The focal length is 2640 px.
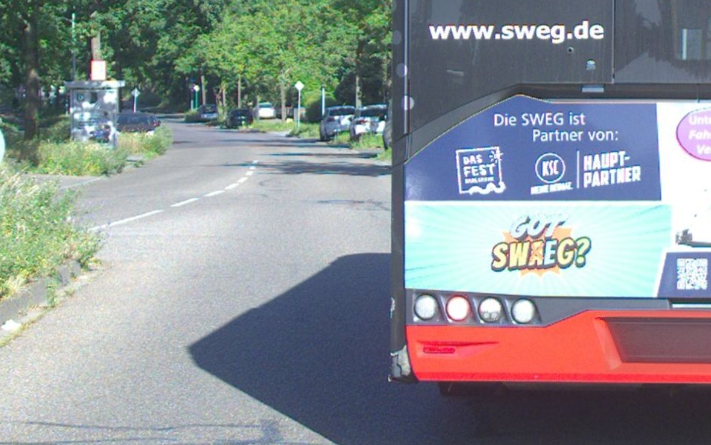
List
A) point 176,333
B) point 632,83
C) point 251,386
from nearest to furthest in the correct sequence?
point 632,83 → point 251,386 → point 176,333

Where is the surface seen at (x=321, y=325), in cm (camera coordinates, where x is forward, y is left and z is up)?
(1863, 24, -72)

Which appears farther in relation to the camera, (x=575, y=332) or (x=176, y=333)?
(x=176, y=333)

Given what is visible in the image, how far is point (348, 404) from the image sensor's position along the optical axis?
13.9m

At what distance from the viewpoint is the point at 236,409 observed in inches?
531

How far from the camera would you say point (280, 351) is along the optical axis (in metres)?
16.7

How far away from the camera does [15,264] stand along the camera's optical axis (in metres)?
19.0

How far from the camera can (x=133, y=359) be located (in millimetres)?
16190

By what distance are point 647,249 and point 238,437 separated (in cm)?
270

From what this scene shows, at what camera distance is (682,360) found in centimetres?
1063

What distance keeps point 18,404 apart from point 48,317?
5521 mm

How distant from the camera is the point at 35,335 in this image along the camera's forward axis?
1739cm

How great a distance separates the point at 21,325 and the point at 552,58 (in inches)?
324

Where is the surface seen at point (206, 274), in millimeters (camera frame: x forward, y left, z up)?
(24056, 1354, -463)

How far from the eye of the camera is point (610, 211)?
10568mm

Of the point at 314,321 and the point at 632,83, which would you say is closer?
the point at 632,83

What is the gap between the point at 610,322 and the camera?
34.7 ft

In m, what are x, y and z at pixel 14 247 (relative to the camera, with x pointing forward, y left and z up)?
(19.60, 2.52, -0.18)

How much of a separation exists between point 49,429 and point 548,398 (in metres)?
2.59

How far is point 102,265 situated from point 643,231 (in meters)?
13.8

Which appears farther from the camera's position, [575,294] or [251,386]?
[251,386]

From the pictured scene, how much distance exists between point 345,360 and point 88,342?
1.91 meters

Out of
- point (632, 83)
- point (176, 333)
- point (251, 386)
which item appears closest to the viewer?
point (632, 83)
